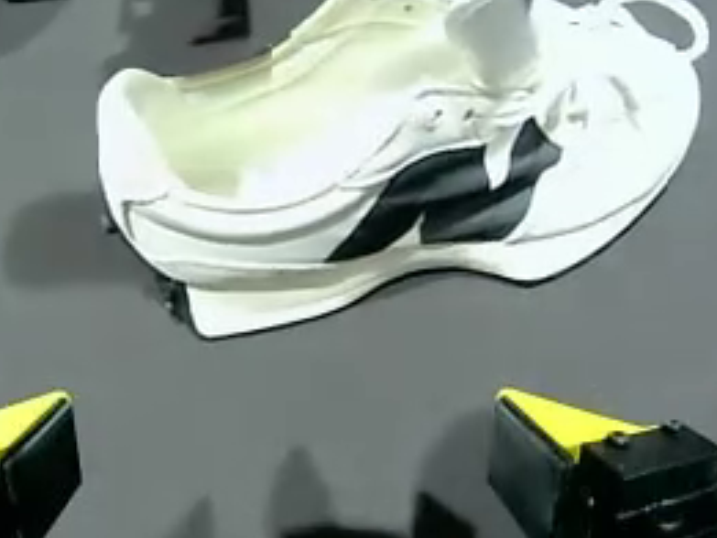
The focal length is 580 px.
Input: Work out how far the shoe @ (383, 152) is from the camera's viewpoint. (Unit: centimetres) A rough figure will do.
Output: about 19 cm
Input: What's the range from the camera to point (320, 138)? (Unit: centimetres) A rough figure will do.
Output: about 21 cm
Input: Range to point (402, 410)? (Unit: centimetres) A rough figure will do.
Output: about 25 cm
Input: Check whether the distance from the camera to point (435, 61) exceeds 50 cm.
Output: no
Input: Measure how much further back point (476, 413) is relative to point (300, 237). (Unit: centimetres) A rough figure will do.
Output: about 4 cm
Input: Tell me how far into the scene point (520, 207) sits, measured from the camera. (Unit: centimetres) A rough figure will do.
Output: about 24 cm
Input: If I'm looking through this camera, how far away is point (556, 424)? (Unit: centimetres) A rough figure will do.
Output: about 10 cm
